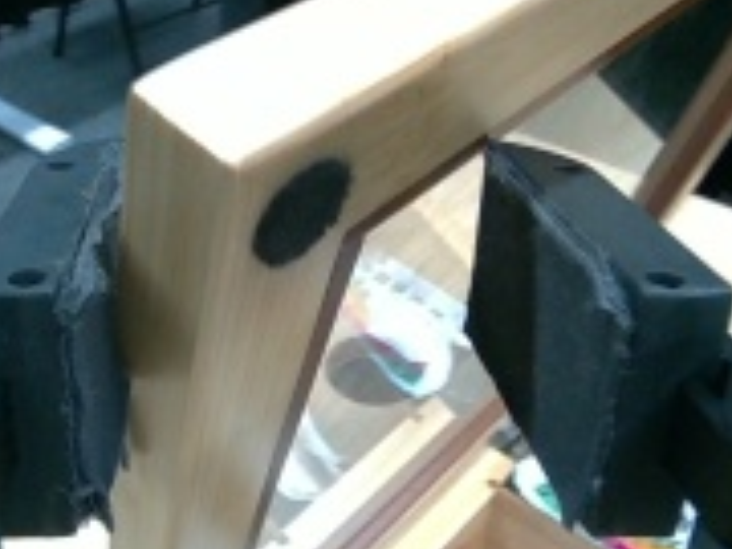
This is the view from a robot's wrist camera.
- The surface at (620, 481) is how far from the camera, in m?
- 0.086 metres.
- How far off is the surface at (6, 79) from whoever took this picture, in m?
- 2.061 metres.
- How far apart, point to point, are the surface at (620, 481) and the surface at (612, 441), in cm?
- 0.5 centimetres.
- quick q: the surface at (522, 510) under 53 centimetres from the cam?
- Yes.
